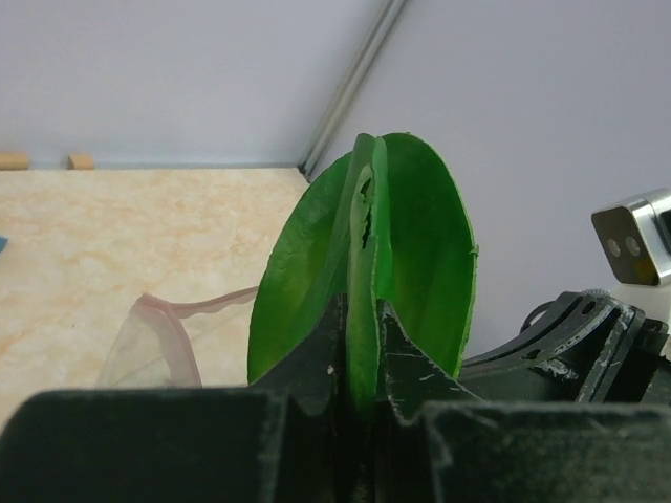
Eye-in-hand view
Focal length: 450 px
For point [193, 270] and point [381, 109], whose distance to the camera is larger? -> point [381, 109]
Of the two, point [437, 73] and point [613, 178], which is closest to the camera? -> point [613, 178]
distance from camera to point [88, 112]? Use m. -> approximately 0.616m
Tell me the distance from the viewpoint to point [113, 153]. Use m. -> approximately 0.687m
